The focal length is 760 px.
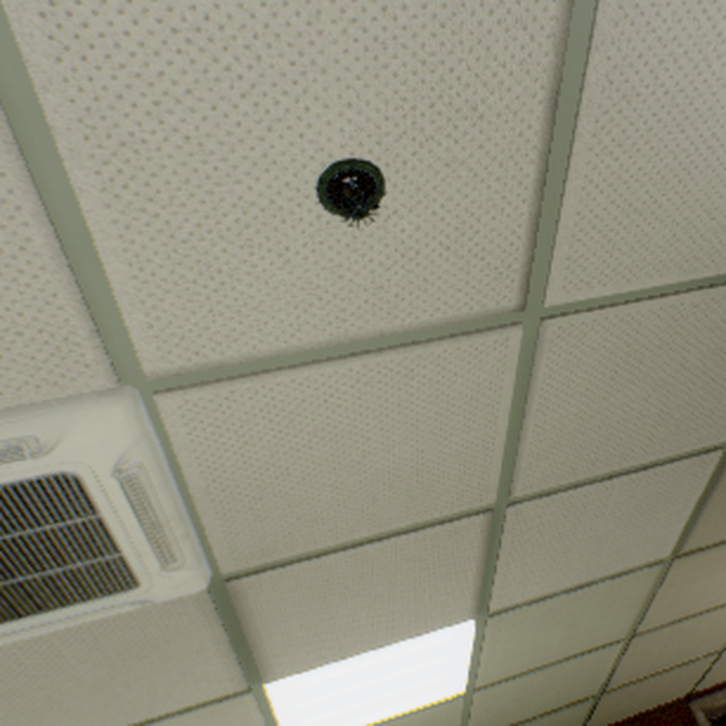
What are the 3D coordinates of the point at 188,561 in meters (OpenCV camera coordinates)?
(-0.50, 0.59, 2.48)

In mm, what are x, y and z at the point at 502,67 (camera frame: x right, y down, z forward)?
(278, -587, 1441)

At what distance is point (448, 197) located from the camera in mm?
1662

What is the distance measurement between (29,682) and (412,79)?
246 cm

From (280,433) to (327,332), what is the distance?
0.40 m

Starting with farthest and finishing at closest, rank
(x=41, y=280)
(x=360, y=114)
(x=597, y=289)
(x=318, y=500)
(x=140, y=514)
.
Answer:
1. (x=318, y=500)
2. (x=140, y=514)
3. (x=597, y=289)
4. (x=41, y=280)
5. (x=360, y=114)

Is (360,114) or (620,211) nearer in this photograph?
(360,114)

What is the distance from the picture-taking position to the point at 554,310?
2.05 m

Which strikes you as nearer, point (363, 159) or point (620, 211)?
point (363, 159)

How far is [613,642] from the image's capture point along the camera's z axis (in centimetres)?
441

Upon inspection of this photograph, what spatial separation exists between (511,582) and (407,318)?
186 cm

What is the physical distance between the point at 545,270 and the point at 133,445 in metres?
1.11

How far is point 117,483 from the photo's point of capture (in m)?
2.08

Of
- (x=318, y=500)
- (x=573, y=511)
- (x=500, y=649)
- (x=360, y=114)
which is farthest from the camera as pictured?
(x=500, y=649)

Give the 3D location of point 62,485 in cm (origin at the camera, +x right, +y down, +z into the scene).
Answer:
(-70, 29, 204)

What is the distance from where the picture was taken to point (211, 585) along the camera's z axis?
2726mm

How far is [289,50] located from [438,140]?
353mm

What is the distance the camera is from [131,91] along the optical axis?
4.49 ft

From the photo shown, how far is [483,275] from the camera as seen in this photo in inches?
73.5

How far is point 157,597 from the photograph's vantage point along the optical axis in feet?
8.41

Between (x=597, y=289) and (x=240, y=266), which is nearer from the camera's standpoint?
(x=240, y=266)

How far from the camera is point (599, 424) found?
2.53 metres

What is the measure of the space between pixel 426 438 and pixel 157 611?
110cm
